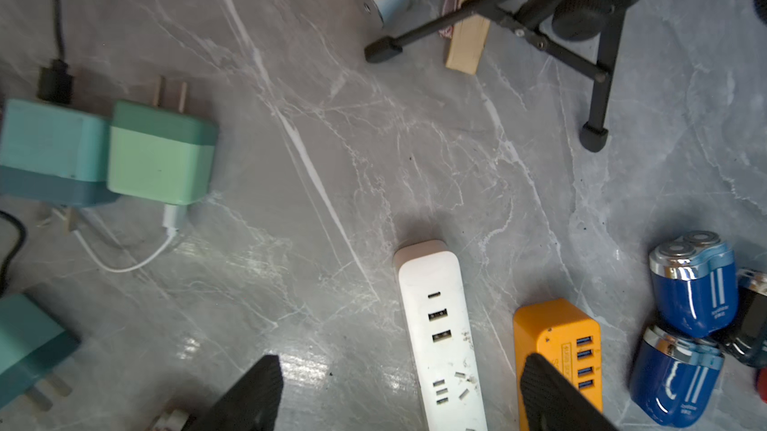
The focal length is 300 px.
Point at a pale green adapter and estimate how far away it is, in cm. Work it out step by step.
Pixel: (161, 153)
Endpoints: (151, 199), (168, 109)
Apparent size = √((168 - 151)² + (199 - 109)²) = 92 px
True size ≈ 4.6 cm
Depth = focal length × true size / apparent size = 300 × 4.6 / 92 = 15.0 cm
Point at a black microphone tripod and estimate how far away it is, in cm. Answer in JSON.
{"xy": [566, 27], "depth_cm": 13.6}
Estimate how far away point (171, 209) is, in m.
0.168
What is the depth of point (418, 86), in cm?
20.2
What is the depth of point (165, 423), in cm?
18.8
